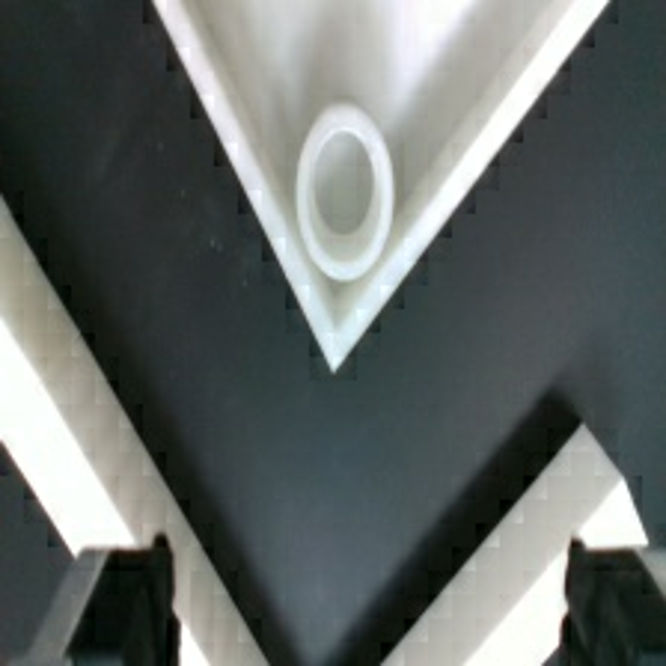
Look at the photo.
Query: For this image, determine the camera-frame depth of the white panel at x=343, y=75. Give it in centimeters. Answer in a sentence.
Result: The distance between the camera and the white panel at x=343, y=75 comes out to 17.1 cm.
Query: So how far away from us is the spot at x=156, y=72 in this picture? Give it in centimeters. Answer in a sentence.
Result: Along the camera's viewing axis, the spot at x=156, y=72 is 17.1 cm out.
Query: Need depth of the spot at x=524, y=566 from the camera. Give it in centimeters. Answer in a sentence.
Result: The spot at x=524, y=566 lies at roughly 18.3 cm from the camera.
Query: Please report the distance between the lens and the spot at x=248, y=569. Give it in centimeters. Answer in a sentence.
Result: In camera coordinates, the spot at x=248, y=569 has a depth of 20.5 cm.
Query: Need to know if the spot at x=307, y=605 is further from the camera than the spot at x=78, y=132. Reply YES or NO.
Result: YES
